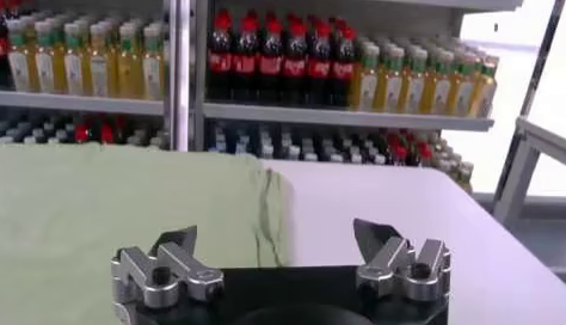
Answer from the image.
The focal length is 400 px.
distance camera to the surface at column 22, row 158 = 0.547m
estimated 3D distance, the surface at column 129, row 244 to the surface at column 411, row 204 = 0.366m
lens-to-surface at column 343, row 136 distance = 1.398m
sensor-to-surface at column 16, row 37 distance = 1.025m
